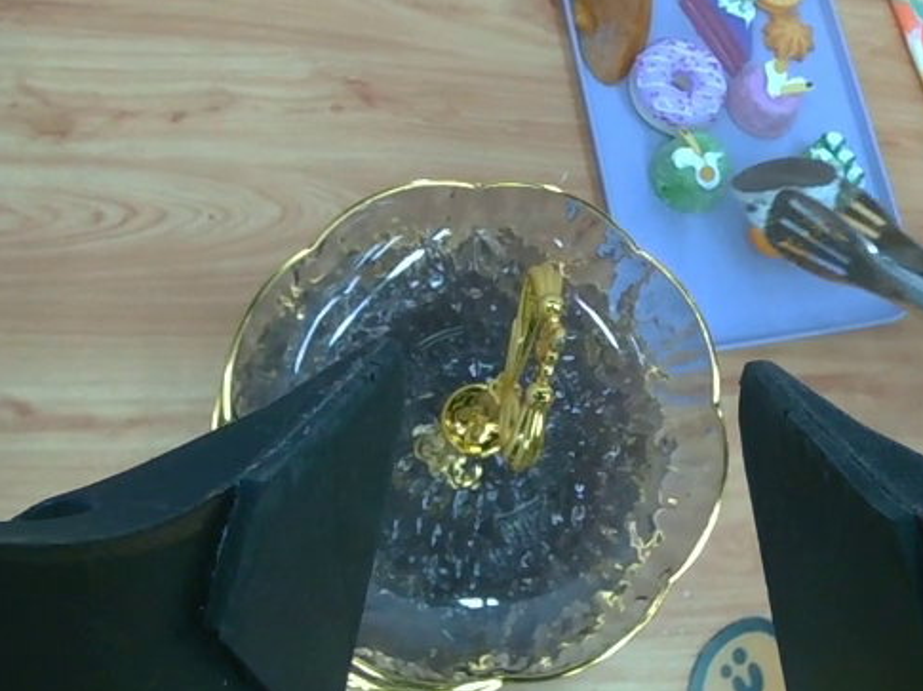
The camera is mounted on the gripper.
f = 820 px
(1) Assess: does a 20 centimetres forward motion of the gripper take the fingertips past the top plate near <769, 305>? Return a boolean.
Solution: False
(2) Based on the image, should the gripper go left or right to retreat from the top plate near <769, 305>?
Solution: Left.
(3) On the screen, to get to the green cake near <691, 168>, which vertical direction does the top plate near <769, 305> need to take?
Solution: Up.
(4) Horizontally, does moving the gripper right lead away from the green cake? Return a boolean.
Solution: False
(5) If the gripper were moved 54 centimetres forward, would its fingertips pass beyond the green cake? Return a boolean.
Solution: True
